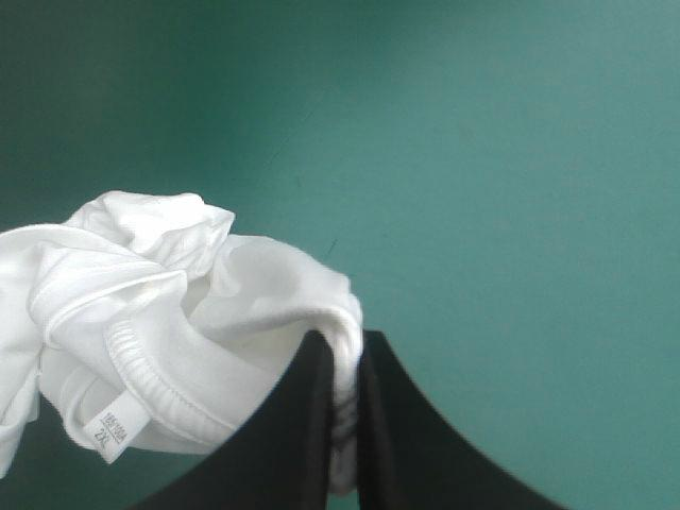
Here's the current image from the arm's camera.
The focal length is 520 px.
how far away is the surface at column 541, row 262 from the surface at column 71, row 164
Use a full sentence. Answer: Between the surface at column 71, row 164 and the surface at column 541, row 262, the distance is 13.7 in.
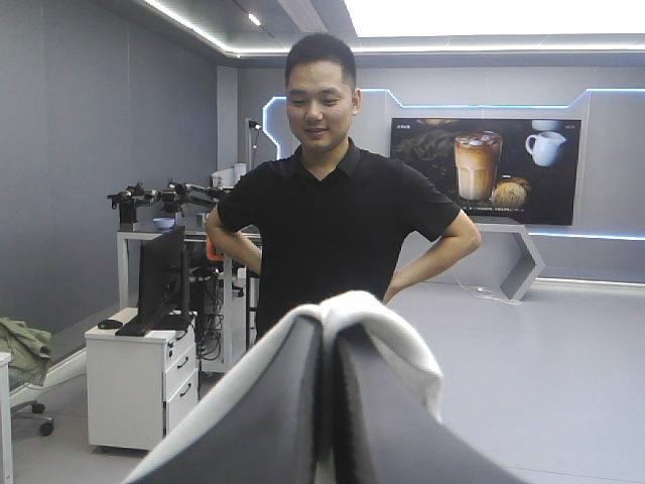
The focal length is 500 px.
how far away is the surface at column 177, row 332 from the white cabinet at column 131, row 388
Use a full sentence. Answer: Between the white cabinet at column 131, row 388 and the surface at column 177, row 332, the distance is 12.9 in.
